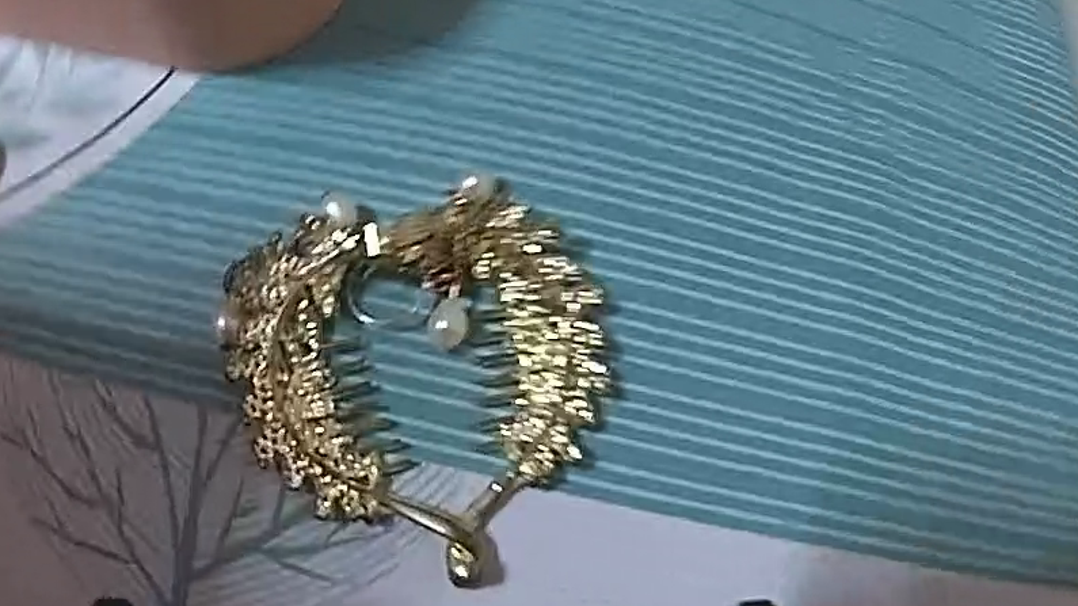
From the gold hair clip at <297, 364> to the teal-striped cloth at <742, 39> it is 5.2 inches.
The true width of the gold hair clip at <297, 364> is 2.9 inches.
The gold hair clip at <297, 364> sits 6.3 inches from the camera.
The z-distance from the camera to the teal-striped cloth at <742, 39> is 7.1 inches.
